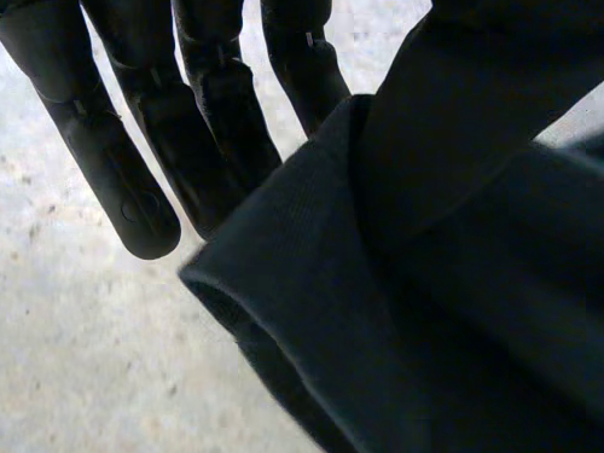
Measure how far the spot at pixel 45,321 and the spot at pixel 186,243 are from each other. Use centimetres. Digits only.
19.4

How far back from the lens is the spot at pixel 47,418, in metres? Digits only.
0.487

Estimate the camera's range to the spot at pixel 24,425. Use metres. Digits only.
0.480

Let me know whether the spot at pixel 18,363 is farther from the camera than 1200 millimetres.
Nope.

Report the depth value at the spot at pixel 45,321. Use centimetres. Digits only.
54.2

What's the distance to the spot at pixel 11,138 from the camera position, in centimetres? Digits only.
67.5

